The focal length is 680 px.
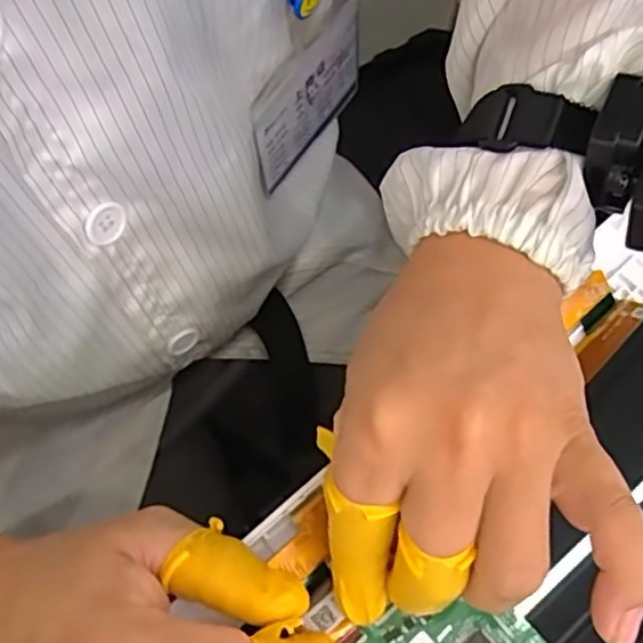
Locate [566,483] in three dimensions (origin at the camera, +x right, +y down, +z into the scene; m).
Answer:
(0.071, 0.047, 0.196)

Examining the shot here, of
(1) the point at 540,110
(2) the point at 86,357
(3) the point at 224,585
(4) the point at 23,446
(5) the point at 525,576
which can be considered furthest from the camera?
(4) the point at 23,446

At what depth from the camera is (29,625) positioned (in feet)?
0.69

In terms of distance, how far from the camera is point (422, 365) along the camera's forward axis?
20.0cm

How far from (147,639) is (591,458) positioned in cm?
13.7

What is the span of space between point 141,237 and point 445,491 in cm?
18.9

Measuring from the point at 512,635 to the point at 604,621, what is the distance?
2.51 inches

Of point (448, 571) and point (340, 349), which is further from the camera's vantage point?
point (340, 349)

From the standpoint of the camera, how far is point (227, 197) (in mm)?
324

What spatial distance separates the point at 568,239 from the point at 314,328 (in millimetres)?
284

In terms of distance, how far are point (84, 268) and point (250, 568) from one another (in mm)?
152

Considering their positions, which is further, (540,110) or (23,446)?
(23,446)

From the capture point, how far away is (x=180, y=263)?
1.104 ft

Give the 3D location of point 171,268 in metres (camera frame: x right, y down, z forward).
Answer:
(-0.073, -0.026, 0.335)

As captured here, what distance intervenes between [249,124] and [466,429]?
195 mm

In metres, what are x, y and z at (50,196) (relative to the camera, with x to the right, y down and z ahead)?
(-0.106, -0.049, 0.268)

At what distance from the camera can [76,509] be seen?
418 mm

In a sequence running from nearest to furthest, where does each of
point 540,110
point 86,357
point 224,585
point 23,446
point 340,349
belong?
1. point 224,585
2. point 540,110
3. point 86,357
4. point 23,446
5. point 340,349

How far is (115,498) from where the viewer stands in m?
0.43

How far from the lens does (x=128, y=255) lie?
313 millimetres

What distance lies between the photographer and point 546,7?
25.6cm

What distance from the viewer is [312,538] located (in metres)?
0.26
